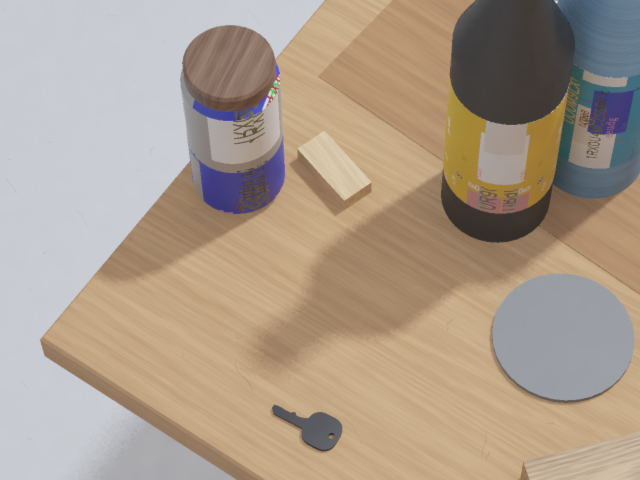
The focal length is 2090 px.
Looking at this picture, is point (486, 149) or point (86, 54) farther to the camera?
point (86, 54)

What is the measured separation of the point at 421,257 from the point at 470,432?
5.28 inches

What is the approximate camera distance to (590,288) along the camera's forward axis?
1.414 metres

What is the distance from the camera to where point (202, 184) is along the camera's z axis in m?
1.429

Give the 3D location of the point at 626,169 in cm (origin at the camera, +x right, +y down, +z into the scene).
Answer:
(21.0, -4.8, 143.0)

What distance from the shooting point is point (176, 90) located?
2569 mm

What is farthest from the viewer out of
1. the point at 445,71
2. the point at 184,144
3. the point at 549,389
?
the point at 184,144

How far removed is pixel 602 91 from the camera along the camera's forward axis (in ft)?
4.386

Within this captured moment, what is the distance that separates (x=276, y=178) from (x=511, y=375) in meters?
0.210

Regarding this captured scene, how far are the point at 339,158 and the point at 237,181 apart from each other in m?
0.087

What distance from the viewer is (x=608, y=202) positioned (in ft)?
4.760

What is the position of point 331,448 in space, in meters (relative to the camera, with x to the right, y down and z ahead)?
(0.007, 0.136, 1.362)

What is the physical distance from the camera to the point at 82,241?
2467 mm

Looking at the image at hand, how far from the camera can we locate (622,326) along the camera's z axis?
1.400 metres

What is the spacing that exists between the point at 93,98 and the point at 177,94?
103 mm

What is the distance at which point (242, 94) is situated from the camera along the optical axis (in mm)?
1327

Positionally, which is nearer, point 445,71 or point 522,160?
point 522,160
